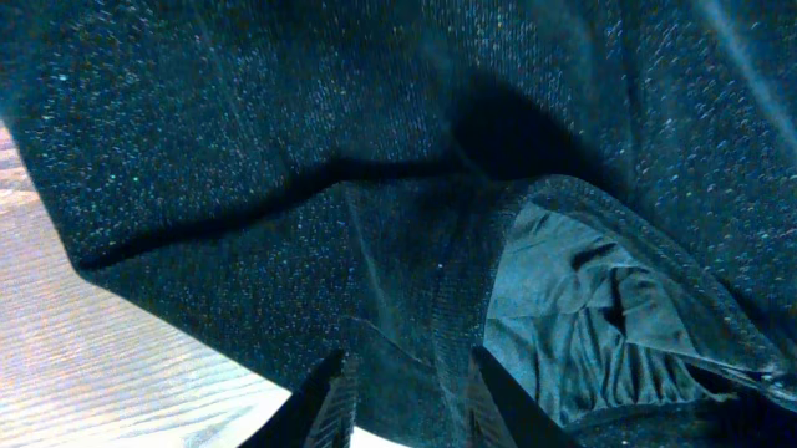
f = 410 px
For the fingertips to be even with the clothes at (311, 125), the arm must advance 195mm.
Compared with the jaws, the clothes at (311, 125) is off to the left.
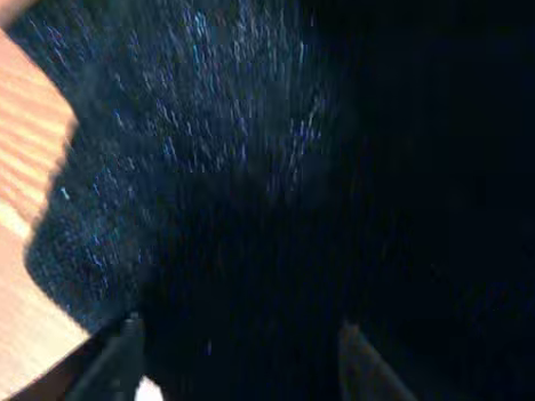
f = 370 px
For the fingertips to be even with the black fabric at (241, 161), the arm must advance 72mm.
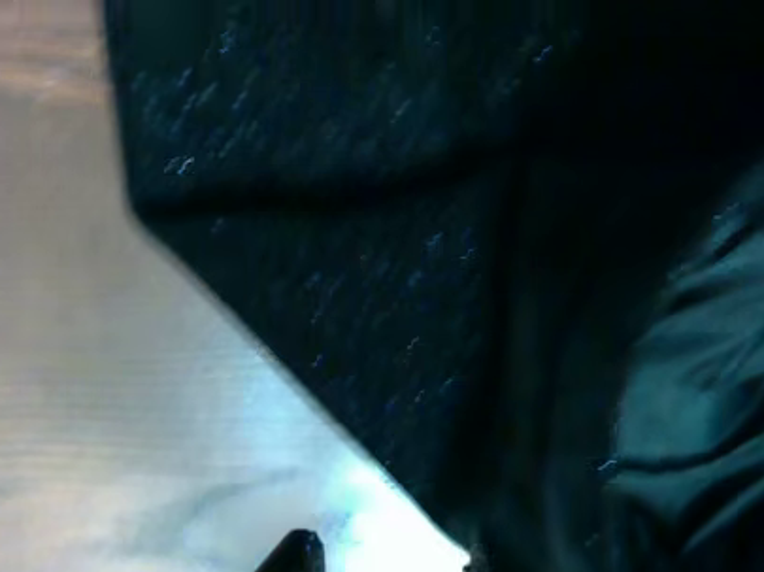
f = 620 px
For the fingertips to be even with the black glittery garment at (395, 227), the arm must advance 192mm.
